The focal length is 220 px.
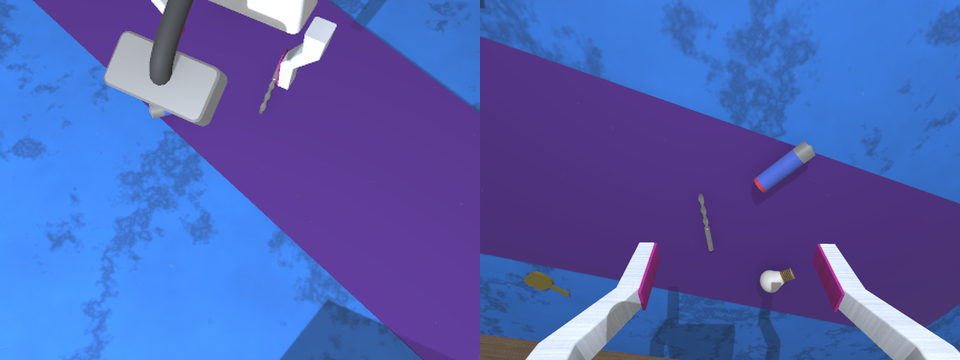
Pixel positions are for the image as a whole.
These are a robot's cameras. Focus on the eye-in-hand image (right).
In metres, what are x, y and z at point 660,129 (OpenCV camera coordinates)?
(-0.046, -0.039, 0.171)

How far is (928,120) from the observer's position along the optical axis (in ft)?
0.568

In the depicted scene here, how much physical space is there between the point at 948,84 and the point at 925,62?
2.7 centimetres

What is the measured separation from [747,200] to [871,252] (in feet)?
0.511

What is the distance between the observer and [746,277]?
0.856ft

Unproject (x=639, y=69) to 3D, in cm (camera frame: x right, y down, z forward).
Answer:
(-5.5, -7.5, 15.3)

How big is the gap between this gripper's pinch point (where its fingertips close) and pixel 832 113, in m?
0.125

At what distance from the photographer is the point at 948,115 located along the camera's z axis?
0.171 metres

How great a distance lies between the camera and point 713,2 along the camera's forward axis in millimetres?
135

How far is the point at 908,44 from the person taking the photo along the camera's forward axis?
147mm

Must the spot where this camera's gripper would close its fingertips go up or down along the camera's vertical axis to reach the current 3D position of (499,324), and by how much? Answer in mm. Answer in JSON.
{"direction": "down", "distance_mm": 155}

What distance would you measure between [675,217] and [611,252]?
0.085 meters

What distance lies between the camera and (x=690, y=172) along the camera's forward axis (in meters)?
0.191

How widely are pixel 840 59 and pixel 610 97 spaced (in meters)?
0.161

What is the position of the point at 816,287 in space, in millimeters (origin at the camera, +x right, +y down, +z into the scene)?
(117, 130, 272)

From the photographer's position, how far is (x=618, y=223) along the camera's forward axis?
0.712ft

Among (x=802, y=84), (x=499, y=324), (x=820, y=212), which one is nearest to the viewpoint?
(x=802, y=84)

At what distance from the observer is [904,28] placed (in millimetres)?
143

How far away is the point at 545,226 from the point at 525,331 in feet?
0.721

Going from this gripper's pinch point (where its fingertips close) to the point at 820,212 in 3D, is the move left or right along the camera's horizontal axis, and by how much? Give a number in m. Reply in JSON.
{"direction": "right", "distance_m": 0.086}

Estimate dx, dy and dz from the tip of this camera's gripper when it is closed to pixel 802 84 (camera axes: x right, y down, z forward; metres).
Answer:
(0.048, -0.110, 0.029)

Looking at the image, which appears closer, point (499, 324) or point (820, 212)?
point (820, 212)

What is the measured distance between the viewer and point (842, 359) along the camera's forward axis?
37.3 centimetres

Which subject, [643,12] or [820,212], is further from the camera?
[820,212]

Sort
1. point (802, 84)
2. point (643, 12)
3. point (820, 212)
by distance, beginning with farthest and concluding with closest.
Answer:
point (820, 212) > point (802, 84) > point (643, 12)

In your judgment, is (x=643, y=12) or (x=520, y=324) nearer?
(x=643, y=12)
